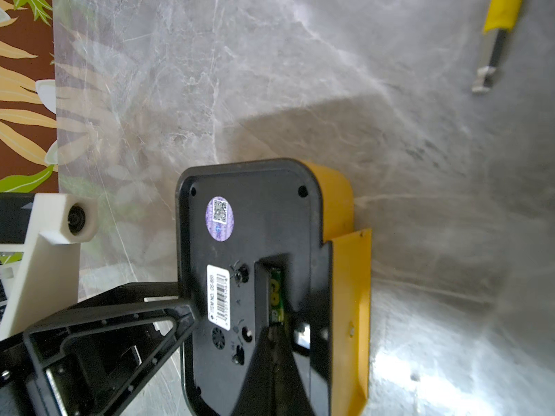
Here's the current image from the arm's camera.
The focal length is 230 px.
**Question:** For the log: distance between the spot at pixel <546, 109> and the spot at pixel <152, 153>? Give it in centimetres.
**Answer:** About 27.1 centimetres.

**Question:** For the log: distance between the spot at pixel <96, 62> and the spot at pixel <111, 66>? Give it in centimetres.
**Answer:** About 5.2 centimetres.

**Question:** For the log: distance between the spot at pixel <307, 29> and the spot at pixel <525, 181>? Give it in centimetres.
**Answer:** About 12.1 centimetres.

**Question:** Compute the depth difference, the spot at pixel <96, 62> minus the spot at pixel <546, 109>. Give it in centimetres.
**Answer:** About 22.4 centimetres.

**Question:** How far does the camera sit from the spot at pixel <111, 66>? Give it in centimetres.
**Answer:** About 28.1 centimetres.

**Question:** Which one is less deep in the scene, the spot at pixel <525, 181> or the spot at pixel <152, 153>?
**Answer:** The spot at pixel <525, 181>.

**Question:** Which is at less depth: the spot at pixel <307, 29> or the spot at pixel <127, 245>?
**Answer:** The spot at pixel <307, 29>.

